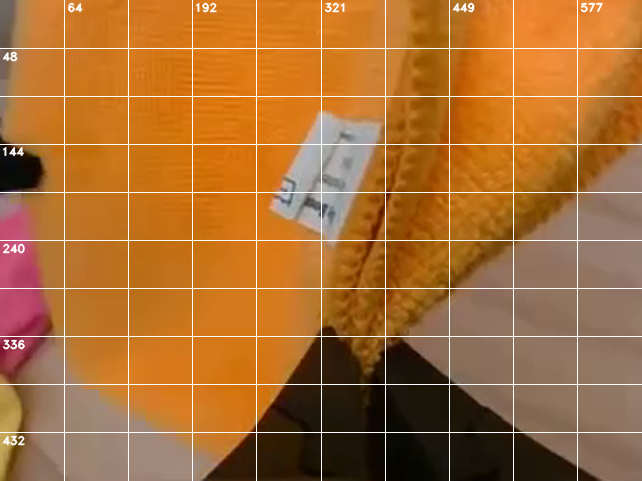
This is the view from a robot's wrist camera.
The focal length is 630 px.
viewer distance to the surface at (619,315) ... 10.4 in
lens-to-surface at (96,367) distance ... 7.9 in
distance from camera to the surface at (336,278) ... 4.2 in
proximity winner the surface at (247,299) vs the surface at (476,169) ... the surface at (476,169)
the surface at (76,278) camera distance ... 7.9 in
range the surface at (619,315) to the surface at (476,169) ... 7.6 in
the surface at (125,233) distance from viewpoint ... 7.3 in
